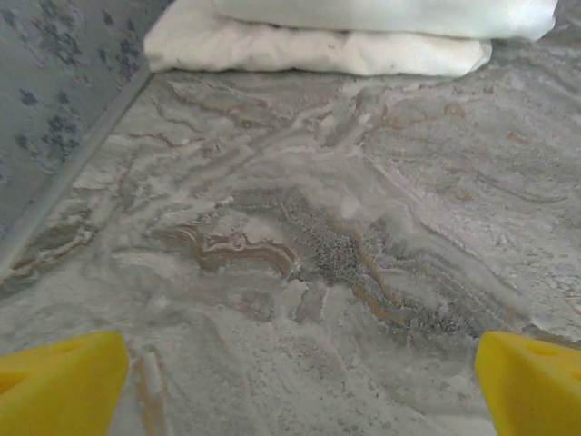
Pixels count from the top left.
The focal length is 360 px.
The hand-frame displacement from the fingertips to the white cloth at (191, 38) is 86 mm left, 80 mm up and 242 mm forward.
